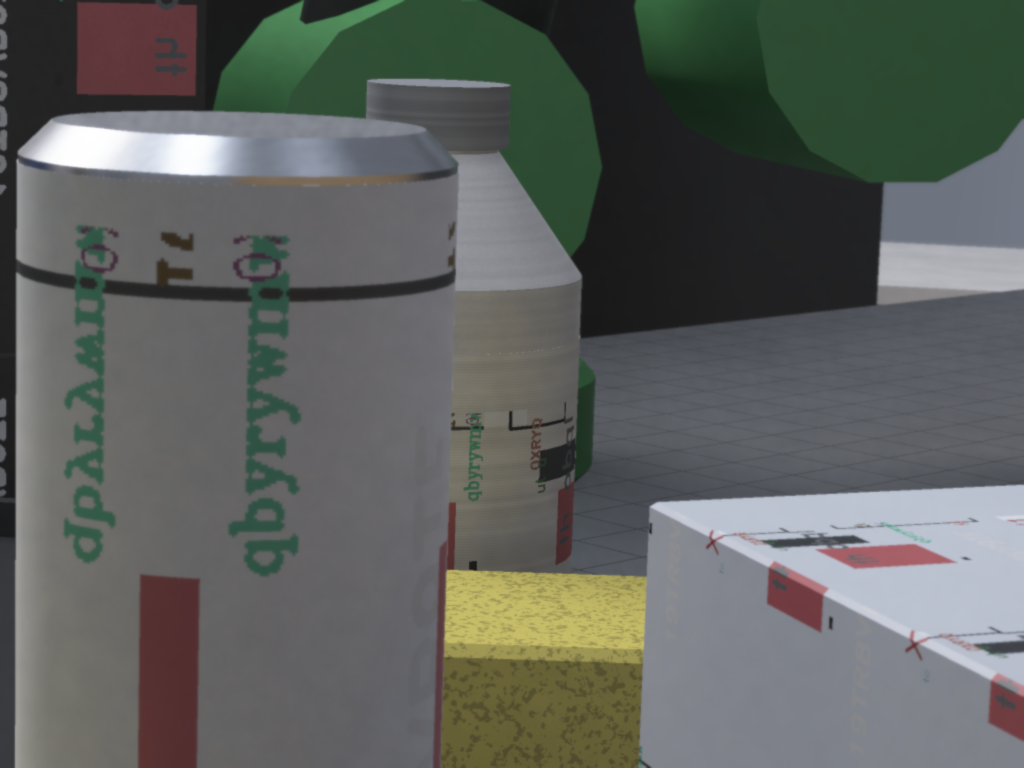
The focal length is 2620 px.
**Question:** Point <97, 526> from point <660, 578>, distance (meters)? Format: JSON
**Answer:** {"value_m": 0.107}

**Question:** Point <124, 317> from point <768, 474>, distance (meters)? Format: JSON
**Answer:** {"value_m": 0.534}

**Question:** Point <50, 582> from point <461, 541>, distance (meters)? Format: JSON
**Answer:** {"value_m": 0.229}

